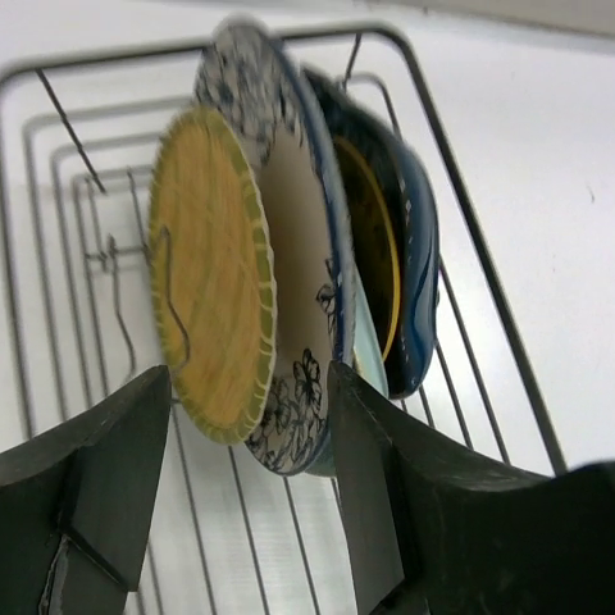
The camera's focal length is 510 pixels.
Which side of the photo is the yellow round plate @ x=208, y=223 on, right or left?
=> left
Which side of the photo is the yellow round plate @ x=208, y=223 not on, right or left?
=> right
